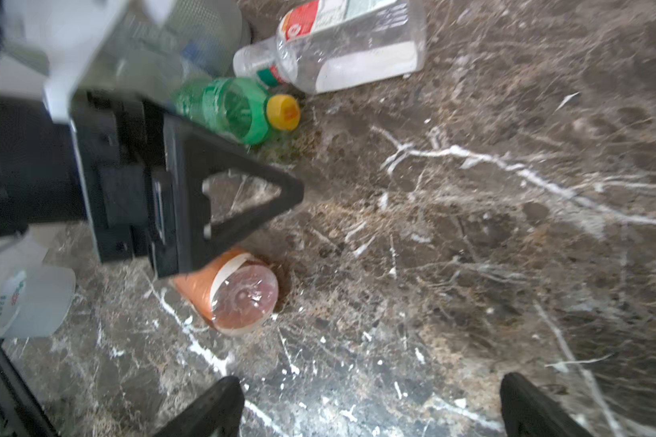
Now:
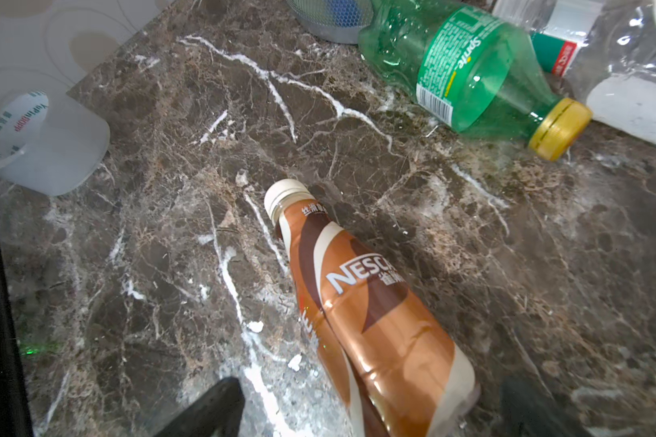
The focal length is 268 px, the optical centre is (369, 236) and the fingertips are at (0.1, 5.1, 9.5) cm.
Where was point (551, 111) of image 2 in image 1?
[267, 107]
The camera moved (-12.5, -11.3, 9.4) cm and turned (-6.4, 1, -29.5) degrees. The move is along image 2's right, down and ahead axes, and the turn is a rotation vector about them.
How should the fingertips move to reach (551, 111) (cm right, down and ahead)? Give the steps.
Match in image 1: (267, 107)
Lens distortion: small
Without the rotation = (267, 107) rotated by (6.4, -1, 29.5) degrees = (345, 30)
Parallax in x = 345 − 551 = -206 px
Pixels from centre = 345 − 369 = -24 px
Depth = (focal length × move right − pixels from centre × move ahead) / parallax = (268 × (-12.5) − (-24) × 9.4) / (-206) = (-3350 − (-225.6)) / (-206) = -3124.4 / (-206) = 15.2 cm
Right of the camera ≈ 10.4 cm
Down from the camera ≈ -6.6 cm
Offset = (right, down, depth) − fingertips = (10.4, -6.6, 15.2) − (0.1, 5.1, 9.5) = (10.3, -11.7, 5.7) cm
Between the fingers? no
